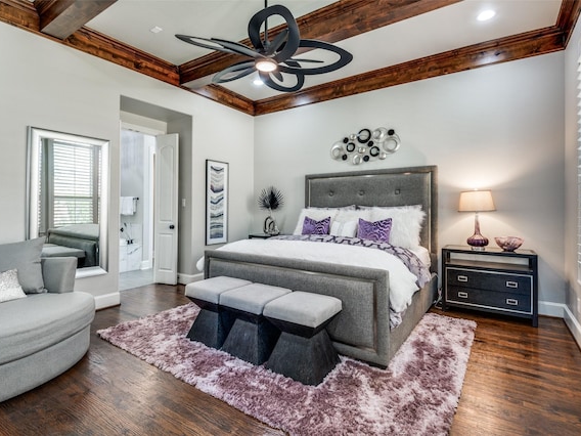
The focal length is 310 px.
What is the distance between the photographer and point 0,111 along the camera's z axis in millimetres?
2932

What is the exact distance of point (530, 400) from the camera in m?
1.87

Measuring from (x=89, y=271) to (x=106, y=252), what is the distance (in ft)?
0.92

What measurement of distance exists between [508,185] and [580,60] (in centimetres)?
137

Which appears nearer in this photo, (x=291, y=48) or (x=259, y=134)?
(x=291, y=48)

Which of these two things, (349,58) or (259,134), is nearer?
(349,58)

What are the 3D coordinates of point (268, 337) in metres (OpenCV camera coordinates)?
(-0.17, 0.93, 2.40)

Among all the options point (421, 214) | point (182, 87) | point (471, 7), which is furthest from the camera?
point (182, 87)

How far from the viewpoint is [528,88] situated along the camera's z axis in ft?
11.2

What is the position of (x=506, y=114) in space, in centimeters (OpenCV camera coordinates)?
(251, -120, 352)

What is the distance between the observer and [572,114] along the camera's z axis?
9.51 feet

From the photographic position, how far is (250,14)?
3115 mm

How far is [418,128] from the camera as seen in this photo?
4116mm

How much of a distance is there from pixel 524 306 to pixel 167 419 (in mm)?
3326

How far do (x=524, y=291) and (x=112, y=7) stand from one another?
16.4 ft

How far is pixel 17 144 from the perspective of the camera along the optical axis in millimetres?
3048

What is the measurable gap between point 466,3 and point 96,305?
4994 mm

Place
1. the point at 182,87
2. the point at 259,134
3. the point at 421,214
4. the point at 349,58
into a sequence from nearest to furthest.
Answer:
the point at 349,58, the point at 421,214, the point at 182,87, the point at 259,134

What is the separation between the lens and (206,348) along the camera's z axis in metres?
2.56

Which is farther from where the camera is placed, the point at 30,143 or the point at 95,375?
the point at 30,143

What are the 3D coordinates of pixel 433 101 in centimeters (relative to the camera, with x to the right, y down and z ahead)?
(187, -152, 400)

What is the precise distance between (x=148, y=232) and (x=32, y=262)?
3.74 m

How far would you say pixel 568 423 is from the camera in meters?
1.67
